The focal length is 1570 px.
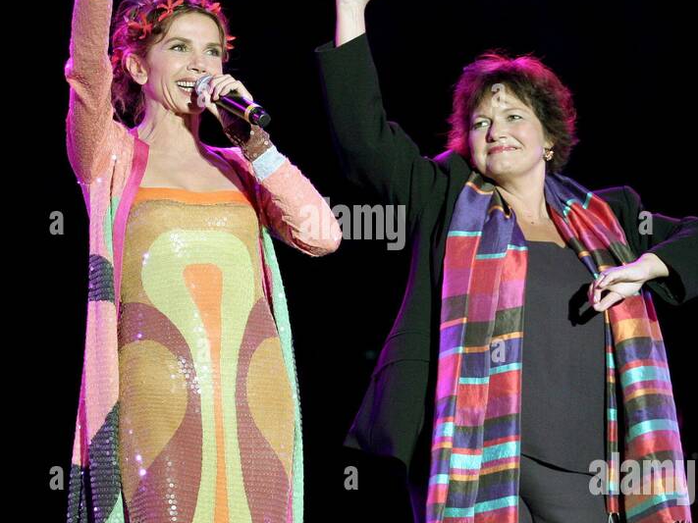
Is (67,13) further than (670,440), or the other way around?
(67,13)

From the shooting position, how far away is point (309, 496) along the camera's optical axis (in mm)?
4309

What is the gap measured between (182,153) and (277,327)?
0.41 meters

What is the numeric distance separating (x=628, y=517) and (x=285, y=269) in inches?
58.1

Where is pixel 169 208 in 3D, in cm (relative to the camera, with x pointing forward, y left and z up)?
(307, 35, 10)

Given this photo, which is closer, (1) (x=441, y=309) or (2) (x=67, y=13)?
(1) (x=441, y=309)

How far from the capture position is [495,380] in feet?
10.2

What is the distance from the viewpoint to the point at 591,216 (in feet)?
11.1

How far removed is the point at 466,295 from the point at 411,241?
0.26 m

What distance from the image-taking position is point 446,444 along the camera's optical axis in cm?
309

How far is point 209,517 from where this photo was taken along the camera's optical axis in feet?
9.46

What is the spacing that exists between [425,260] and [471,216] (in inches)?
5.6

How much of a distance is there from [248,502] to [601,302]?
80cm

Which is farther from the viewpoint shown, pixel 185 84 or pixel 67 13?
pixel 67 13

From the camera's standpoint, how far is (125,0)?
136 inches

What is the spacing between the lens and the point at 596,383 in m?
3.22

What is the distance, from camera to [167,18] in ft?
10.7

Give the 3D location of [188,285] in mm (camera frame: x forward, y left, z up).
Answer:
(3012, 308, -45)

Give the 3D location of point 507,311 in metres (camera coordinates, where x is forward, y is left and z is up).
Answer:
(3.16, -0.32, -0.10)

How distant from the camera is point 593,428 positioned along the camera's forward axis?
317cm

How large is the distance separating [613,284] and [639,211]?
48 centimetres
